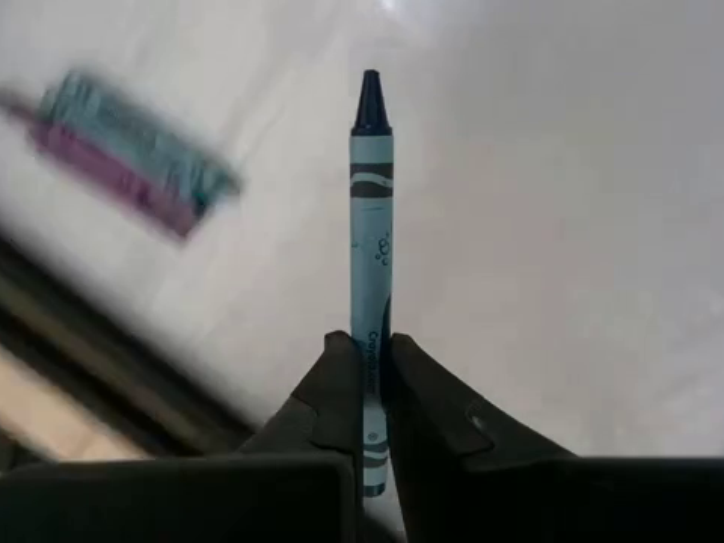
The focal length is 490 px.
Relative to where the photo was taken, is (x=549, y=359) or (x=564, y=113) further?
(x=549, y=359)

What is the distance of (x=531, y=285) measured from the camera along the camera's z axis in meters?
0.21

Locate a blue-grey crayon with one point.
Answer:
[368,227]

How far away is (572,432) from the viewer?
23.3 cm

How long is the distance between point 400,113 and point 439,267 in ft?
0.21

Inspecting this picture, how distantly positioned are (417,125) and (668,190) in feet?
0.31

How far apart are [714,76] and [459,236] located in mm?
96

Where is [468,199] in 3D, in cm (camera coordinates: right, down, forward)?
(4.1, -2.8, 19.4)

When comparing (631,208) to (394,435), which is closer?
(394,435)

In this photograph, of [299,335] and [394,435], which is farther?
[299,335]

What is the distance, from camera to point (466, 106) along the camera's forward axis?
0.18 meters

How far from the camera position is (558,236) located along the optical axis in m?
0.20

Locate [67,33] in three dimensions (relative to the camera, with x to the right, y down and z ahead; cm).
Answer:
(-11.9, -9.6, 18.8)

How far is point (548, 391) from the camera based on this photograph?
0.23 metres

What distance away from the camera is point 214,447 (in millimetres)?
262

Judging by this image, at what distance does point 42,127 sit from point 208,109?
0.265 feet

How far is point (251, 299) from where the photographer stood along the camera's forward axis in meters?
0.23

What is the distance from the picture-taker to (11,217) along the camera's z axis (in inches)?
9.07
